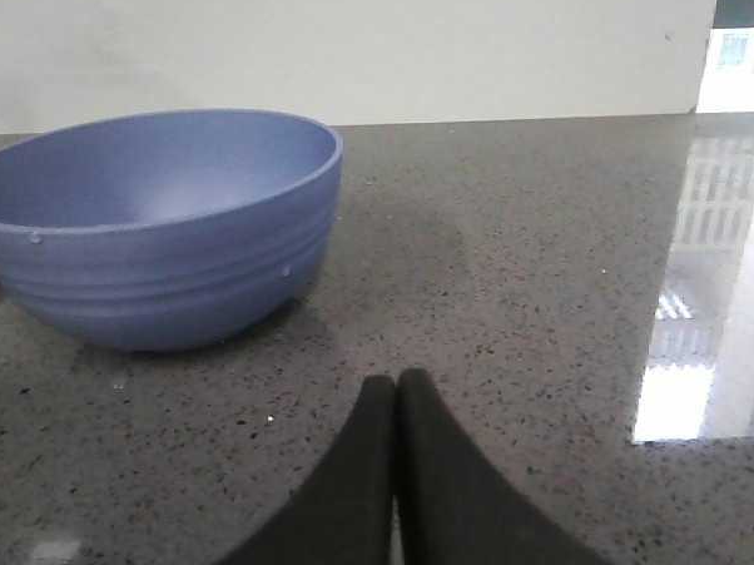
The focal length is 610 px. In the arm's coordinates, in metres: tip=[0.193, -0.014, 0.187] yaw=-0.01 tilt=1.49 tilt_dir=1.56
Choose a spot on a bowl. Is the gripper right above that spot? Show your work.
Bowl: at (163, 233)
Spot straight below the gripper: below the image
Error right in the image ~ -0.072 m
Error up in the image ~ 0.083 m
Image right, in the arm's axes = (cos(yaw), sin(yaw)) = (cos(-0.01), sin(-0.01)) = (1.000, -0.010)
Image up, in the arm's axes = (-sin(yaw), cos(yaw)) = (0.010, 1.000)
Move = error right * image right + error up * image up = -0.072 * (1.000, -0.010) + 0.083 * (0.010, 1.000) = (-0.071, 0.084) m
Target = tip + move = (0.193, -0.014) + (-0.071, 0.084) = (0.122, 0.070) m
Length of the move = sqrt((-0.071)**2 + 0.084**2) = 0.110 m
Lined up (within 0.02 m)? 0.110 >= 0.02, so no
